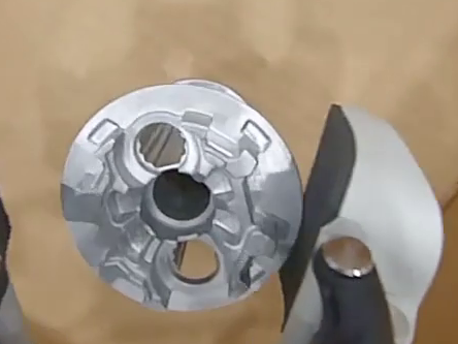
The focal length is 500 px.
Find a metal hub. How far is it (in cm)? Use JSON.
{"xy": [178, 209], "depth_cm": 11.7}
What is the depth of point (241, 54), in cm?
16.2
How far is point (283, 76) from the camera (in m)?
0.162
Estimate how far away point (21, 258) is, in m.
0.194
